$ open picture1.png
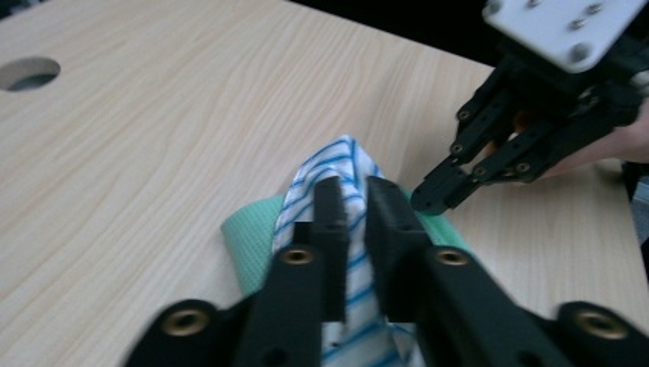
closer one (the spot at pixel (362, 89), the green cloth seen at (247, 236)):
the green cloth seen at (247, 236)
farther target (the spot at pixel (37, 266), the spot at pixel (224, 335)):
the spot at pixel (37, 266)
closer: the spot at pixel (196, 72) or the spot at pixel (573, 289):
the spot at pixel (573, 289)
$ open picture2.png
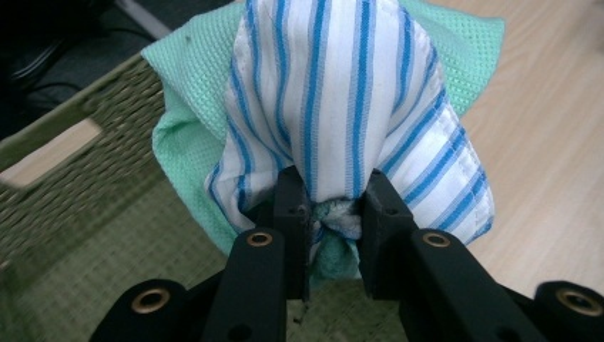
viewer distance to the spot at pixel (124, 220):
322 mm
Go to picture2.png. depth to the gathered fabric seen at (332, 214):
92 mm
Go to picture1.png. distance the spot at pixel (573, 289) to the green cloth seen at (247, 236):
221 mm
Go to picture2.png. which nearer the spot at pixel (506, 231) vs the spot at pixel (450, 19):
the spot at pixel (450, 19)
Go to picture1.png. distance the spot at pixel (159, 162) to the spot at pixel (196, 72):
110 mm
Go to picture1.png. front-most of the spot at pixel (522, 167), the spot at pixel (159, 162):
the spot at pixel (522, 167)
